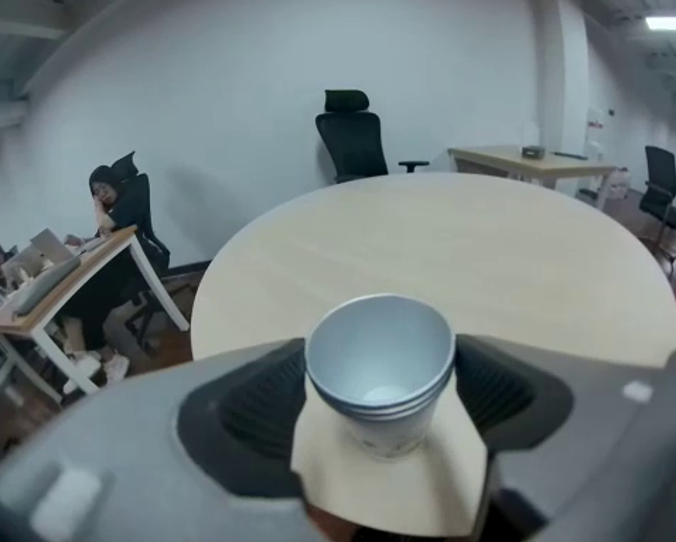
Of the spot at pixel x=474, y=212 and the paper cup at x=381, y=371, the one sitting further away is the spot at pixel x=474, y=212.
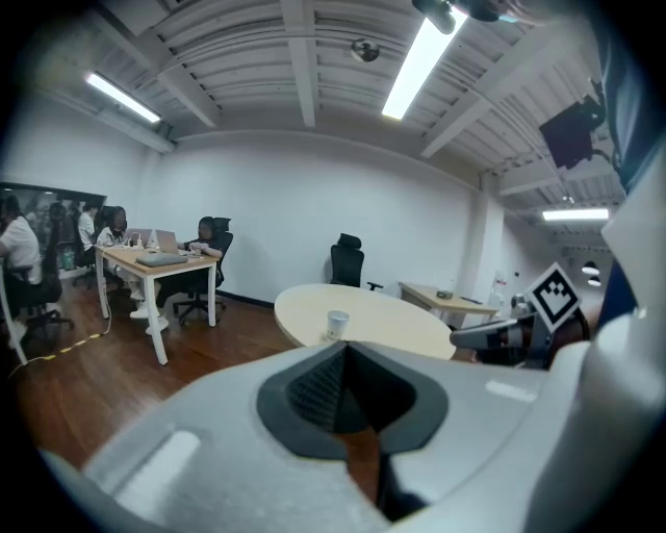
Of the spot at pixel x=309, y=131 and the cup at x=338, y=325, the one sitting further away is the spot at pixel x=309, y=131.
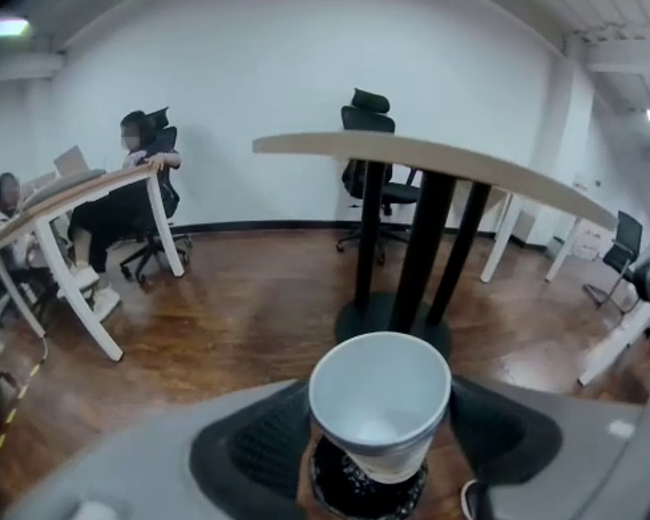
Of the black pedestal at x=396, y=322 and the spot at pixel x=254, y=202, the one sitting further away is the spot at pixel x=254, y=202.
